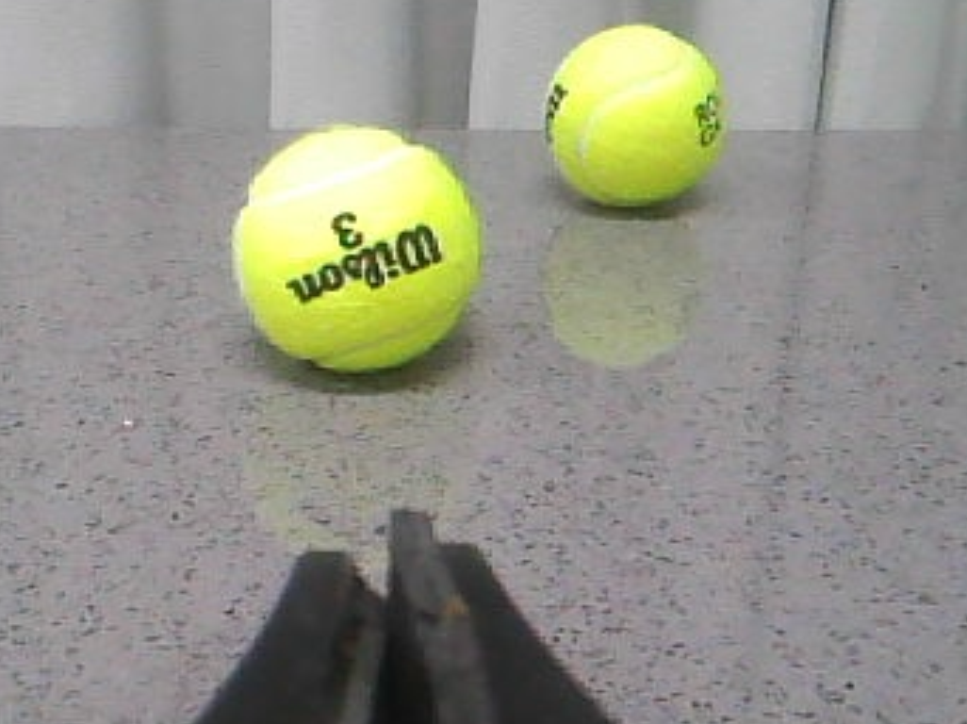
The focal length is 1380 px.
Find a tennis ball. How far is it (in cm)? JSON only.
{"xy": [357, 230], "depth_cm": 37.4}
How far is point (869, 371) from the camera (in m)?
0.406
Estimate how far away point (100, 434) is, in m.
0.372
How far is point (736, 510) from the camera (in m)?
0.333
